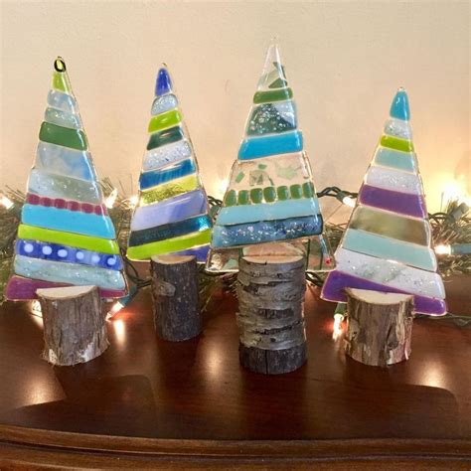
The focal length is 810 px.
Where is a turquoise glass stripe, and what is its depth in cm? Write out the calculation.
Position in the image: (68, 272)
Endpoints: (14, 264), (124, 281)
Span in pixels = √((124 − 14)² + (281 − 264)²) = 111 px
True span ≈ 8.4 cm
Depth = focal length × true span ÷ span in pixels = 810 × 8.4 ÷ 111 = 61.3 cm
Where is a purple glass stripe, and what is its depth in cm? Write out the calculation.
Position in the image: (362, 283)
Endpoints: (325, 281), (445, 307)
Span in pixels = √((445 − 325)² + (307 − 281)²) = 123 px
True span ≈ 9.2 cm
Depth = focal length × true span ÷ span in pixels = 810 × 9.2 ÷ 123 = 60.6 cm
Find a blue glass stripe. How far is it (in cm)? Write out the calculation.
Position in the image: (265, 232)
Endpoints: (212, 238), (322, 224)
Span in pixels = √((322 − 212)² + (238 − 224)²) = 111 px
True span ≈ 8.0 cm
Depth = focal length × true span ÷ span in pixels = 810 × 8.0 ÷ 111 = 58.4 cm
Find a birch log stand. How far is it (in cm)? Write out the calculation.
Position in the image: (271, 313)
Endpoints: (270, 256), (272, 374)
Span in pixels = √((272 − 270)² + (374 − 256)²) = 118 px
True span ≈ 8.1 cm
Depth = focal length × true span ÷ span in pixels = 810 × 8.1 ÷ 118 = 55.6 cm
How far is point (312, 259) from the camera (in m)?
0.59
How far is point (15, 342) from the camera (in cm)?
62.5
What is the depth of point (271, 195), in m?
0.58
